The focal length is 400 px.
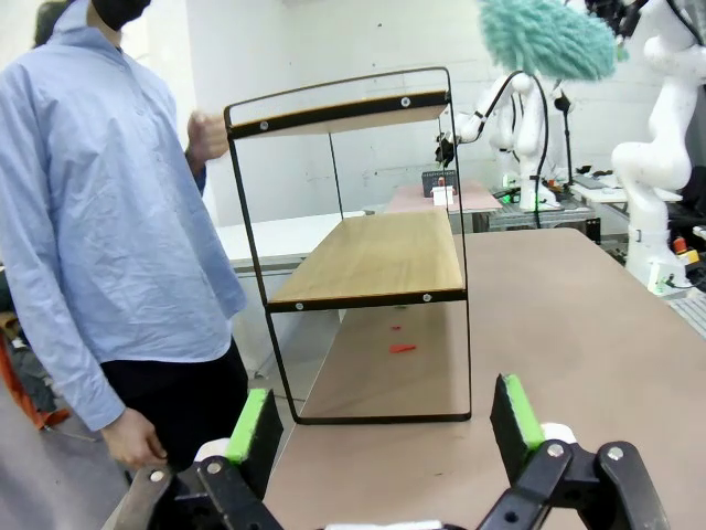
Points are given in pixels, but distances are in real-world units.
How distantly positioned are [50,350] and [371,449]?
42.8 centimetres

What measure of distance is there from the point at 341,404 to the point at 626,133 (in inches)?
155.57

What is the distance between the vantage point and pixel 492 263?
87.3cm

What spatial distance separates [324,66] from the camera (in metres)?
3.328

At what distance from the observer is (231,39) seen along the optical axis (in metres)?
2.146

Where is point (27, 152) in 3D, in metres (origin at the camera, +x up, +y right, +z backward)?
(0.159, -0.438, -0.391)

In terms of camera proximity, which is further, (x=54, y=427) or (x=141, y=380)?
(x=54, y=427)

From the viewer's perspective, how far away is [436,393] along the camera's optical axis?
1.555 feet

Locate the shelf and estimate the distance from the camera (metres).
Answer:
(375, 260), 0.486 metres

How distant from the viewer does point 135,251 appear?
540 mm

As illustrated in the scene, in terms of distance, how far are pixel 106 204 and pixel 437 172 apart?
6.438ft

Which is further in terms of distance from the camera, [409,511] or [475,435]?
[475,435]

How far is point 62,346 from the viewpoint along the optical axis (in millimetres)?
424

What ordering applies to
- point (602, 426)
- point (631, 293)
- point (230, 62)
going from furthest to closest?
point (230, 62) → point (631, 293) → point (602, 426)

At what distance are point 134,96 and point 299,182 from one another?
9.109 ft

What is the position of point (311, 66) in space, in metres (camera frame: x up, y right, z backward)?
(1.875, -0.381, -3.335)

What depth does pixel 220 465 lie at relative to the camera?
0.097m

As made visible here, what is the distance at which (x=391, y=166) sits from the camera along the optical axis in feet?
11.649
